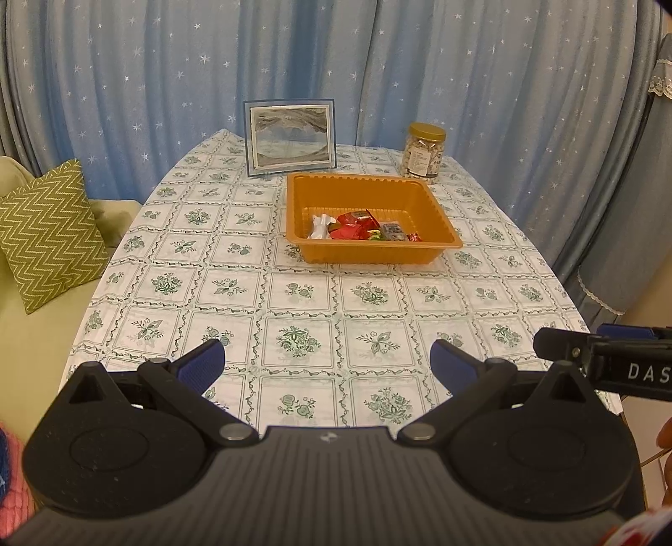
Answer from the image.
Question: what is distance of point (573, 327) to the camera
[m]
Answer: Approximately 0.408 m.

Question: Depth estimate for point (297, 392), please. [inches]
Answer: Approximately 12.6 in.

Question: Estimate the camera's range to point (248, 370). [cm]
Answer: Approximately 33.5 cm.

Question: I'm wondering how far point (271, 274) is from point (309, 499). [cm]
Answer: Approximately 42.3 cm.

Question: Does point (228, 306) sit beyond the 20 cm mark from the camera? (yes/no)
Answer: Yes.

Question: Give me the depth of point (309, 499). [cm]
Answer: Approximately 4.2 cm.

